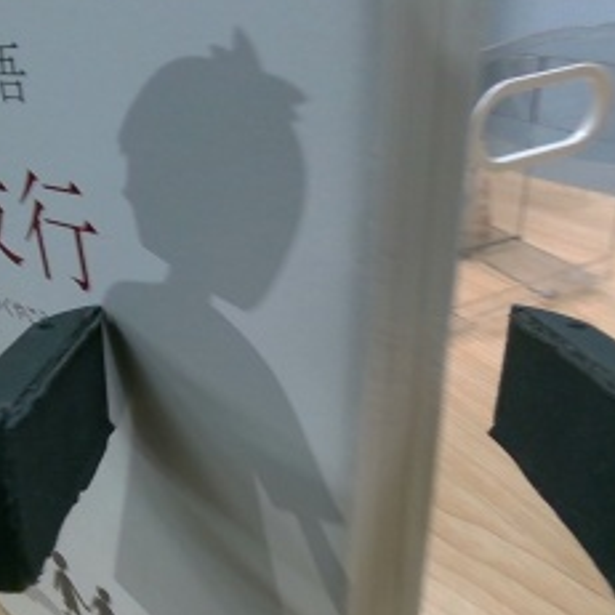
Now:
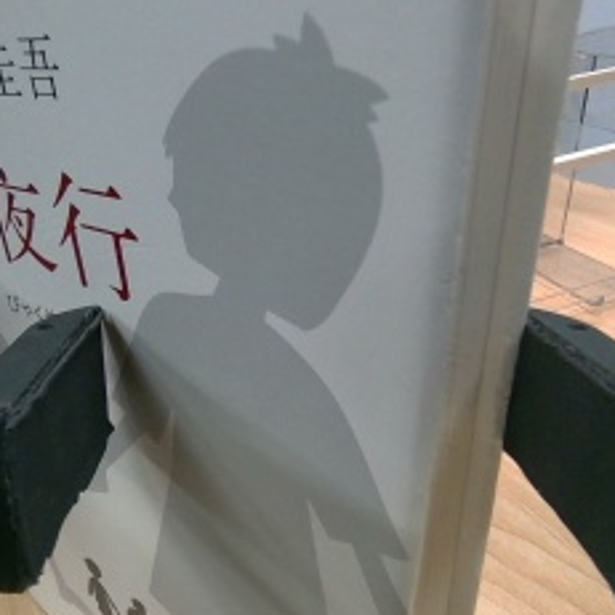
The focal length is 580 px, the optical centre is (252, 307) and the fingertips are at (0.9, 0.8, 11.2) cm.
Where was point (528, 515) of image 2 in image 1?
[483, 503]
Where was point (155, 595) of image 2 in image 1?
[120, 581]
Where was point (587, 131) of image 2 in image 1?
[539, 130]
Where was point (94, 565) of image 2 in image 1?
[60, 557]
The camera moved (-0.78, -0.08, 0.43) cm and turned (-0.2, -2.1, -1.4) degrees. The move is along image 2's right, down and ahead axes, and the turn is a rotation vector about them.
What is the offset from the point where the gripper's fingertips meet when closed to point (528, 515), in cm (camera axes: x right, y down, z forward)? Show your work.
Match in image 1: (483, 503)
Lens distortion: small
Without the rotation = (483, 503) rotated by (0.2, 2.1, 1.4) degrees = (503, 510)
Parallax in x = 503 - 528 = -25 px
Pixels from centre = 503 - 252 = 251 px
Depth = (focal length × move right - pixels from centre × move ahead) / parallax = (580 × (-0.78) - 251 × 0.43) / (-25) = (-452.4 - 107.93) / (-25) = -560.33 / (-25) = 22.4 cm
Right of the camera = (x - centre x) × depth / focal length = (528 - 252) × 22.4 / 580 = 10.7 cm
Down from the camera = (y - centre y) × depth / focal length = (515 - 307) × 22.4 / 580 = 8.0 cm
From the fingertips = (right, down, depth) - fingertips = (10.7, 8.0, 22.4) - (0.9, 0.8, 11.2) = (9.8, 7.2, 11.2) cm
Between the fingers? no
